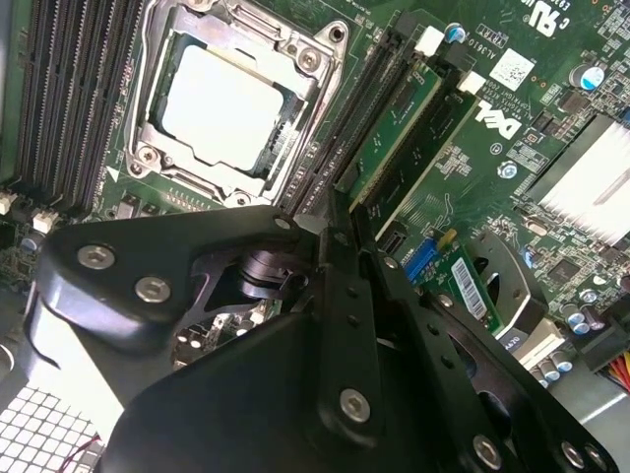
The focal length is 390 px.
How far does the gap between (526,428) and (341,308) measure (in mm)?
51

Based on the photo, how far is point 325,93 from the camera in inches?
6.24

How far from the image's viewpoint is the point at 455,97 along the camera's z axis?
143mm

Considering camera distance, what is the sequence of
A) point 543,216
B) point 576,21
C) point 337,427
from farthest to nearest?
point 543,216
point 576,21
point 337,427

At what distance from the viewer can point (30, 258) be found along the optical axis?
0.219m

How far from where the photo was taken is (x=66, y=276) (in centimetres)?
6.9

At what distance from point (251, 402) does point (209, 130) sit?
0.419 feet

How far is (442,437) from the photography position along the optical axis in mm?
69

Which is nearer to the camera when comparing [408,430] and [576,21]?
[408,430]

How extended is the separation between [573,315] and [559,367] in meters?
0.038

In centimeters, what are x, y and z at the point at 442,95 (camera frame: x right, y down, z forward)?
(5.0, -5.3, 15.0)

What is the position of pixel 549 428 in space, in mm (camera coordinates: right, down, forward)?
(52, 43, 85)

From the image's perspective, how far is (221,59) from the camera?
15.1cm

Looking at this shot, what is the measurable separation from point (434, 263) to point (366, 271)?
0.215ft

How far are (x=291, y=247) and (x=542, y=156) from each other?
0.398 feet

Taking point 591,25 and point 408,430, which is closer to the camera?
point 408,430

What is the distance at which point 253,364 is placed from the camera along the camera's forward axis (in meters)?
0.073

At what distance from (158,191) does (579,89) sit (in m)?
0.188

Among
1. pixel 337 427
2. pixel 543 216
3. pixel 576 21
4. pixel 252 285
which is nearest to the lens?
pixel 337 427

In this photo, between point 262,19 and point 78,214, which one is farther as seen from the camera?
point 78,214

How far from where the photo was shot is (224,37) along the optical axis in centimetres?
14.7

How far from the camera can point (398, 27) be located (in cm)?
13.2

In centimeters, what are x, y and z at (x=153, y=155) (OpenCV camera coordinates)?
(-7.2, -3.5, 17.4)
